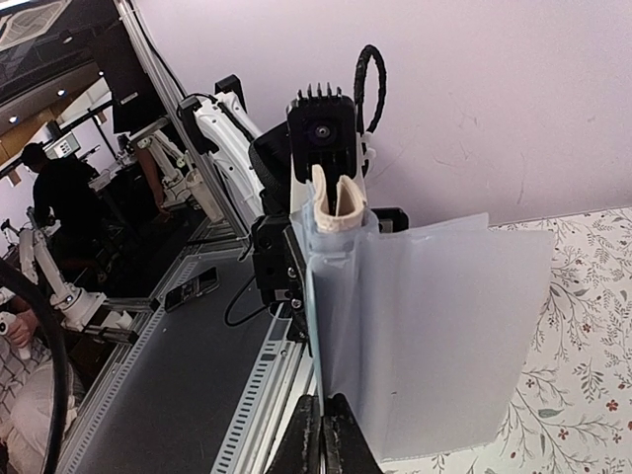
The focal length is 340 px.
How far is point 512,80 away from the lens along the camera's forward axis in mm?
487

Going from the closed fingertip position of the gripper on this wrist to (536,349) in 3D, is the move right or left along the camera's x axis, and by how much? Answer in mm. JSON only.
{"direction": "right", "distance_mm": 307}

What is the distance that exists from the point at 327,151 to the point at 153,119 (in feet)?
2.80

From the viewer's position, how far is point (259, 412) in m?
0.47

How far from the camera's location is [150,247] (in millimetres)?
3036

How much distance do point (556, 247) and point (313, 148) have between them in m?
0.55

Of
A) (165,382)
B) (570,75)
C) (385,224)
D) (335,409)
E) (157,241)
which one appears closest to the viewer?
(335,409)

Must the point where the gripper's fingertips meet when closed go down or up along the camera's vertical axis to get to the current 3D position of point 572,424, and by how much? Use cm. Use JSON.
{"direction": "down", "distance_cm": 17.9}

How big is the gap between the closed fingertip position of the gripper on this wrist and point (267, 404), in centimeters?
45.0

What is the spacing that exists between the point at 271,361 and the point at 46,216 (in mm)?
2872

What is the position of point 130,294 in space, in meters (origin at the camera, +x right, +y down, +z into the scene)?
(-1.519, 0.483, 2.428)

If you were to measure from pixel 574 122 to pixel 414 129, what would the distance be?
0.33m

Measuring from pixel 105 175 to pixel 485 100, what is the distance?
12.140 ft

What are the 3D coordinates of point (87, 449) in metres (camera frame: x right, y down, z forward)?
(-0.478, 0.445, 0.485)

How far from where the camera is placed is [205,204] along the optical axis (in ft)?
3.37

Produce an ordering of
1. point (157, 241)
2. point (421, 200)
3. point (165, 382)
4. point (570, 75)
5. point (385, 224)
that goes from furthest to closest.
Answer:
1. point (157, 241)
2. point (421, 200)
3. point (165, 382)
4. point (570, 75)
5. point (385, 224)

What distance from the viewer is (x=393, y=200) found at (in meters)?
0.71

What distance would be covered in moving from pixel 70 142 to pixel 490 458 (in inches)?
153.03

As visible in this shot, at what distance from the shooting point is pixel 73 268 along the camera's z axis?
2.46 m

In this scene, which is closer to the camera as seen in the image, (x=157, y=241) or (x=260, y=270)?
(x=260, y=270)

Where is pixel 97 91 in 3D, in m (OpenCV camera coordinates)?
(-3.005, -1.964, 3.629)

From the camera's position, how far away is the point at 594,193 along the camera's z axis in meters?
0.56

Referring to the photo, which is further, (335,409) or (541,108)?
(541,108)

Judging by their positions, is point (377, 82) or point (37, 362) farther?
point (37, 362)

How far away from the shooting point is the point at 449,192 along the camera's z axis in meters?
0.67

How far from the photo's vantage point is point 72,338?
0.84 m

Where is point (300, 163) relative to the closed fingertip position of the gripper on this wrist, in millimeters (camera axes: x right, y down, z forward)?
(-11, -93, 95)
